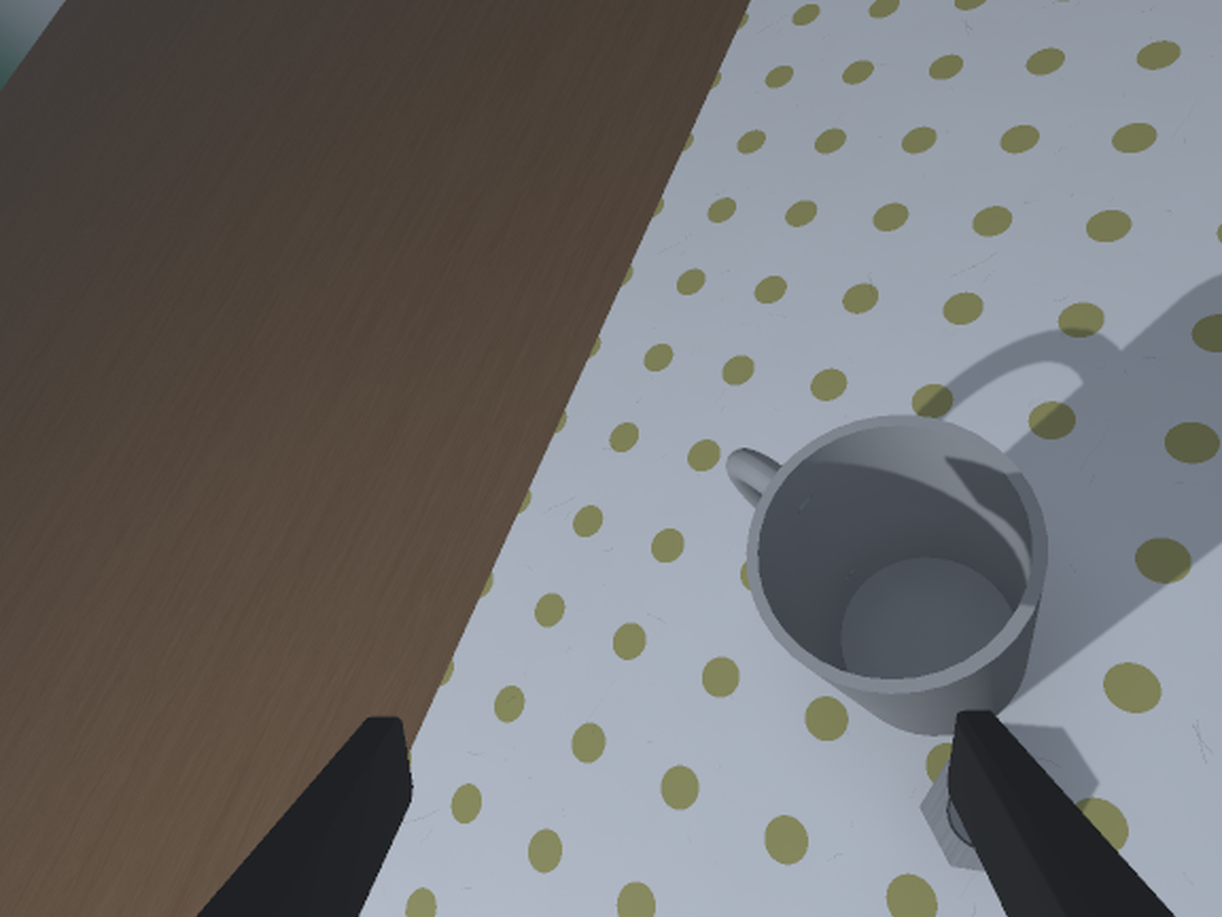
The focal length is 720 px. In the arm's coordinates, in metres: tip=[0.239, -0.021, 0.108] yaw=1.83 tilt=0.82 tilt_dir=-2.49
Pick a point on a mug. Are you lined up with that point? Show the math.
Mug: at (898, 565)
Where the gripper would land, going straight down: (845, 778)
Gap right in the picture ≈ 0.027 m
Gap up in the picture ≈ 0.076 m
Picture right, in the arm's axes = (cos(yaw), sin(yaw)) = (cos(1.83), sin(1.83)) = (-0.256, 0.967)
Picture up, in the arm's axes = (-sin(yaw), cos(yaw)) = (-0.967, -0.256)
Move = gap right * picture right + gap up * picture up = 0.027 * (-0.256, 0.967) + 0.076 * (-0.967, -0.256) = (-0.080, 0.007) m
New position = tip + move = (0.239, -0.021) + (-0.080, 0.007) = (0.159, -0.014) m
Length of the move = sqrt((-0.080)^2 + 0.007^2) = 0.080 m
Lined up (within 0.02 m)? 0.080 >= 0.02, so no
